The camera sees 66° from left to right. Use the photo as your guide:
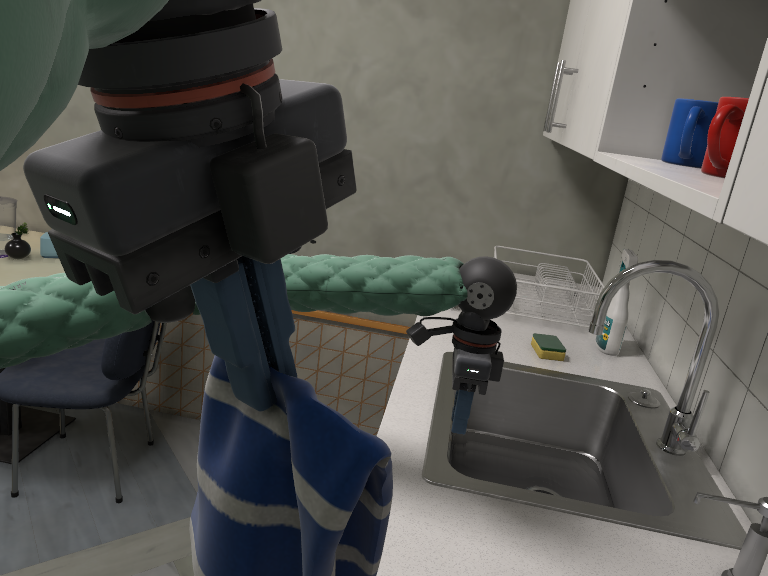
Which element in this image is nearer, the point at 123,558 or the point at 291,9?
the point at 123,558

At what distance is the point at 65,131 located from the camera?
2378 mm

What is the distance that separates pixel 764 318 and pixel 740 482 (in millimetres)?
281

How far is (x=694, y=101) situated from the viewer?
87.3cm

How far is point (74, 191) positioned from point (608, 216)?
7.095ft

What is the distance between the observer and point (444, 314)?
170.5 cm

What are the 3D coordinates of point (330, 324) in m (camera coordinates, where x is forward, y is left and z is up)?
(2.427, 0.219, -0.149)

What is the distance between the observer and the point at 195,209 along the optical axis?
0.198 m

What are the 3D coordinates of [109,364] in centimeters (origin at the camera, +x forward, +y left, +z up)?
(187.0, 86.4, -24.1)

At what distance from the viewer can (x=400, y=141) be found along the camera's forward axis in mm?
2174

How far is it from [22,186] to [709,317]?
2.572 meters

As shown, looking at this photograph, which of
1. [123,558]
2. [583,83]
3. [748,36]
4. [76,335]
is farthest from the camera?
[123,558]

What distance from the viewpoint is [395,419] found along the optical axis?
1117 mm

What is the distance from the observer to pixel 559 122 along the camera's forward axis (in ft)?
5.237

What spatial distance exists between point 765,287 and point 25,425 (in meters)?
2.625

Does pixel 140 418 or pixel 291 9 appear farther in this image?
pixel 140 418

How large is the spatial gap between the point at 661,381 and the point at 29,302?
1339mm

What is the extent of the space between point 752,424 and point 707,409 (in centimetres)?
17.6

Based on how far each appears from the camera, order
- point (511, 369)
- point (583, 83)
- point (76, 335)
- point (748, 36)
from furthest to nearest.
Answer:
1. point (511, 369)
2. point (583, 83)
3. point (748, 36)
4. point (76, 335)

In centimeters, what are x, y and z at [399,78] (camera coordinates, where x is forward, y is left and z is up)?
(211.2, -5.5, 74.4)

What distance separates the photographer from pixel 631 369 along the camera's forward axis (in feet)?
4.900

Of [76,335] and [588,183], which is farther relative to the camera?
[588,183]

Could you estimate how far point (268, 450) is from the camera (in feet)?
0.907
